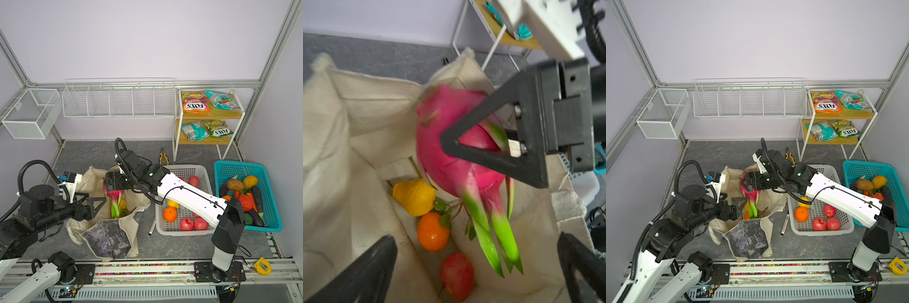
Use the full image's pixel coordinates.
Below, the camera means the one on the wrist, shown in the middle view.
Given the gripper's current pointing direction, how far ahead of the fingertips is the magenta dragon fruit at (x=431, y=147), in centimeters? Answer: 6.2 cm
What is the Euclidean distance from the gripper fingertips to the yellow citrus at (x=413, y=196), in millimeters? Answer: 234 mm
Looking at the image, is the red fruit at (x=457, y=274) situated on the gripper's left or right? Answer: Left
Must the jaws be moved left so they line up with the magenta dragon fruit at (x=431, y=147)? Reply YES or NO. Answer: YES
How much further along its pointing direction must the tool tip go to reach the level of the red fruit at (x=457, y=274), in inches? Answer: 4.1 in
